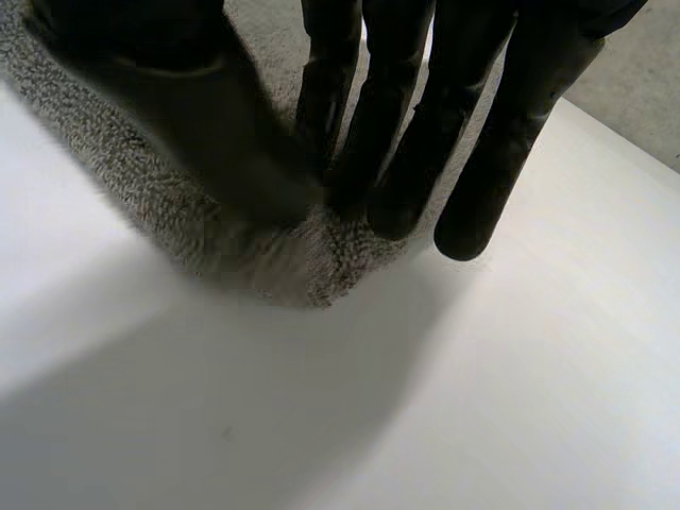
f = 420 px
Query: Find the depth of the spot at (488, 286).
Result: Roughly 7.3 in.
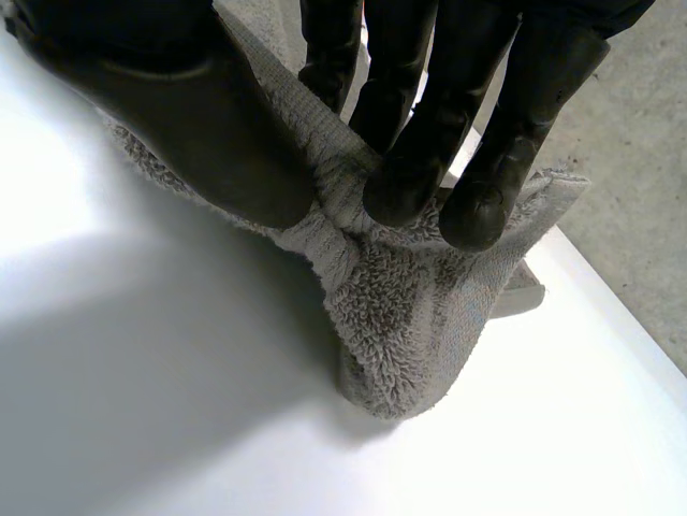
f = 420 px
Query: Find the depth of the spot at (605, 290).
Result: Roughly 23.3 in.
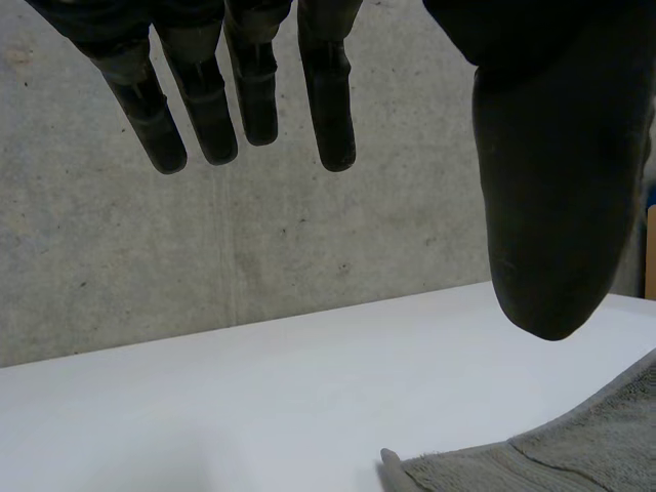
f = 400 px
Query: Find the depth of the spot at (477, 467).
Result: Roughly 10.6 in.
